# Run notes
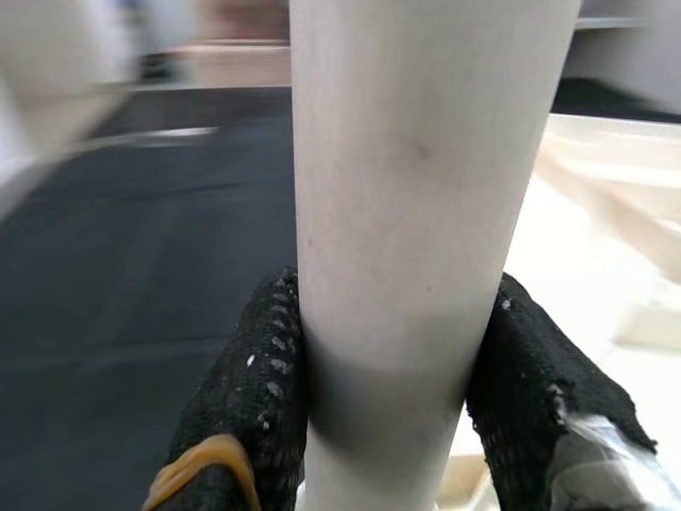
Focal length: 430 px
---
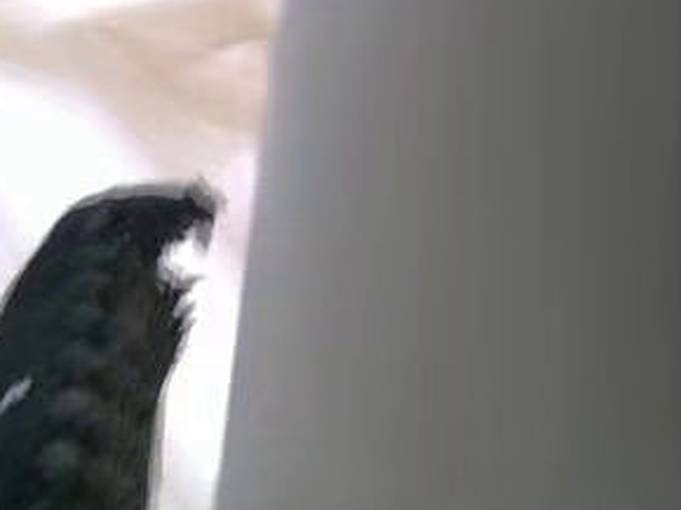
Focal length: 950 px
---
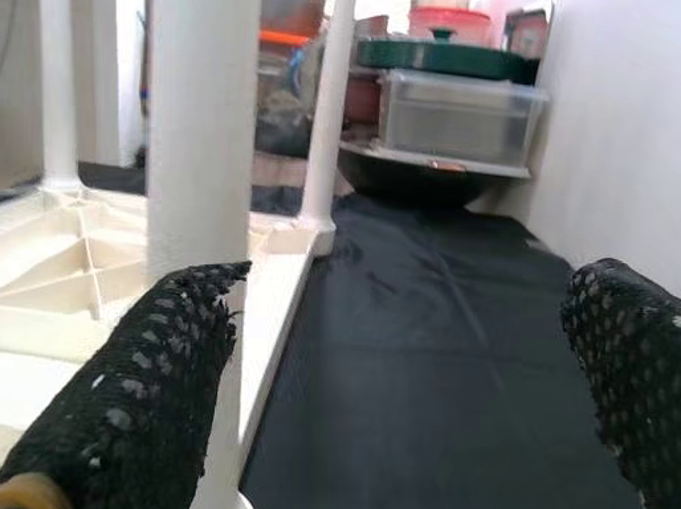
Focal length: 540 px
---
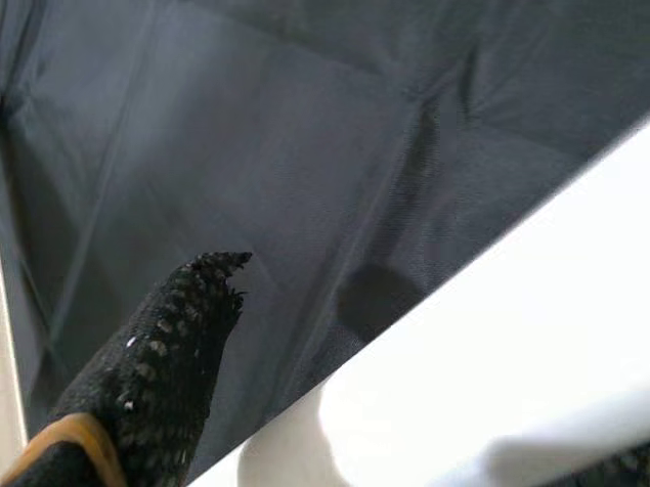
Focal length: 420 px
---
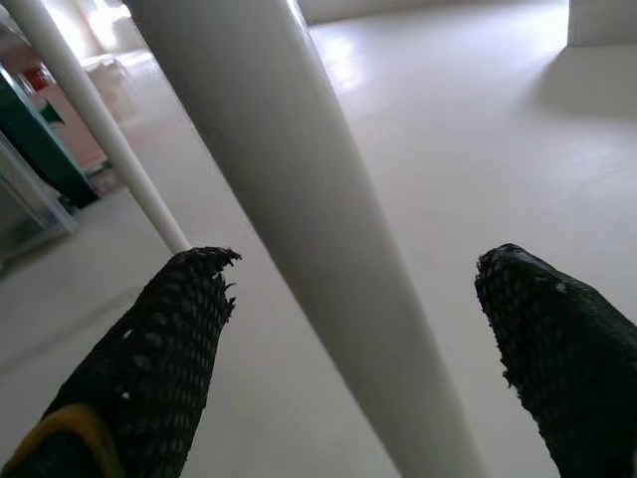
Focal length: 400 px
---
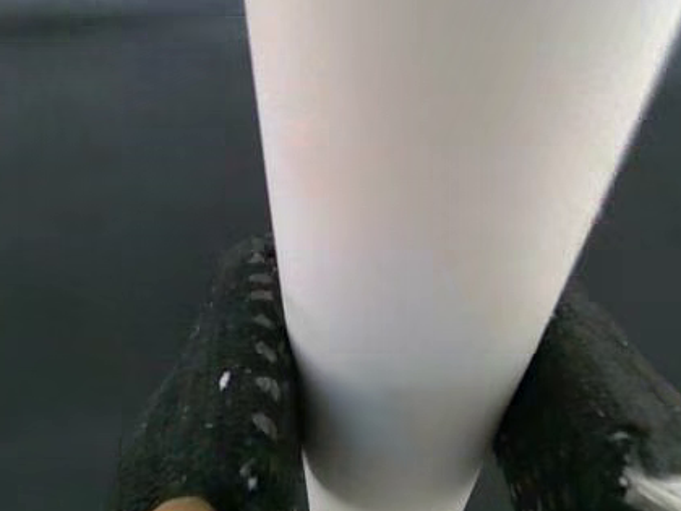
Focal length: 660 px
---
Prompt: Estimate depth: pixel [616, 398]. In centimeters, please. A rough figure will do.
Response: 6cm.

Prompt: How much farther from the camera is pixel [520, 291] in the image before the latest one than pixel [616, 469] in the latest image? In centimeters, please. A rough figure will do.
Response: 2cm.

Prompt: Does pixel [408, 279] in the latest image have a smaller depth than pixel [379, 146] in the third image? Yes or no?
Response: Yes.

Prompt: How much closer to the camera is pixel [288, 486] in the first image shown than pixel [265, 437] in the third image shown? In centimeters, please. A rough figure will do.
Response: 27cm.

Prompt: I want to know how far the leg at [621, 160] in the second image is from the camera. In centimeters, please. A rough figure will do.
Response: 6cm.

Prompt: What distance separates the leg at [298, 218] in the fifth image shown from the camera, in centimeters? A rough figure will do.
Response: 8cm.

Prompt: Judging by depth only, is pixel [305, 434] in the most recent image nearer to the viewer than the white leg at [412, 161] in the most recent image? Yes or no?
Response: No.

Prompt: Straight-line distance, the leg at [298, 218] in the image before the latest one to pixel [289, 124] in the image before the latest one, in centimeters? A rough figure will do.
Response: 2cm.

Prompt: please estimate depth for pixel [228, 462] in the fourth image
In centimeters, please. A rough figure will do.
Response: 9cm.

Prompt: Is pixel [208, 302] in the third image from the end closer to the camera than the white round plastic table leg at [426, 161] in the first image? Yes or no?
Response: No.

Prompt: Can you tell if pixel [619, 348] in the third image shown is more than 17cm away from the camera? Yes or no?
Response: No.

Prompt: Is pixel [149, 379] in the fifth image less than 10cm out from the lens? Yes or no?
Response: Yes.

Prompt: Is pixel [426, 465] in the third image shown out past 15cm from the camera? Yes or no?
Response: Yes.

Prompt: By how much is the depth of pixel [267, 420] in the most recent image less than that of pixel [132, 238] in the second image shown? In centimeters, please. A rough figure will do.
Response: 2cm.

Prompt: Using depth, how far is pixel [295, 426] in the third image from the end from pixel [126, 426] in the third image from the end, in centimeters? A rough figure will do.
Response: 3cm.

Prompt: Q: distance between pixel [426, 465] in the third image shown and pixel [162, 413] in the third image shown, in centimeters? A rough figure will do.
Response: 29cm.

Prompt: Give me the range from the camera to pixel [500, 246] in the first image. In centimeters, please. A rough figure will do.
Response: 6cm.

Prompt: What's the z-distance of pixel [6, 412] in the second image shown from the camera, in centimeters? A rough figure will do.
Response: 6cm.

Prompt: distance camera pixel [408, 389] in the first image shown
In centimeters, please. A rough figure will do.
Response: 7cm.

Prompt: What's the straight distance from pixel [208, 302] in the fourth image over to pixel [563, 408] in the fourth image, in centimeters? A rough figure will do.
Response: 6cm.

